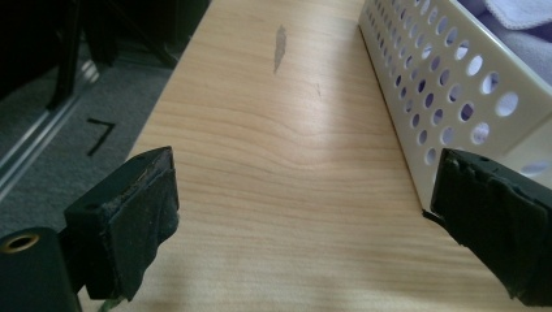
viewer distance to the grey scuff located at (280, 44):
267 millimeters
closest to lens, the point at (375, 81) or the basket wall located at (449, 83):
the basket wall located at (449, 83)
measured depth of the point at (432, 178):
163 millimeters
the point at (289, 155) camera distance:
177 millimeters
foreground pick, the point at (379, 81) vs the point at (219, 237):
the point at (219, 237)
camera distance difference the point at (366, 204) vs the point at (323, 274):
32 millimeters
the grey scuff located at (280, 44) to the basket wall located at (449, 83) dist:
158 millimeters
